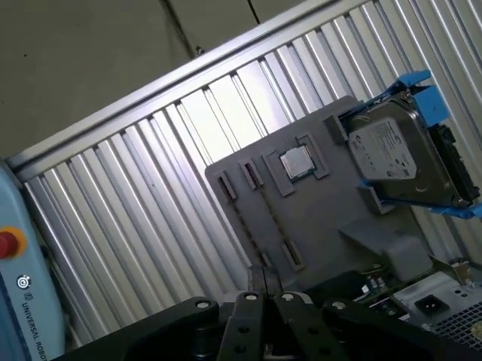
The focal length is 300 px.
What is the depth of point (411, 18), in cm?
36.7
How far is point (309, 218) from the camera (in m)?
0.370
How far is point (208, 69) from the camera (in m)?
0.374
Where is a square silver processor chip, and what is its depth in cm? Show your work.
Position in the image: (297, 161)
Opposite edges: (291, 149), (304, 174)
Size in pixels = sqrt((304 - 291)^2 + (174 - 149)^2) = 28 px
Physical size ≈ 3.4 cm
Depth = focal length * physical size / size in pixels = 300 * 3.4 / 28 = 36.4 cm
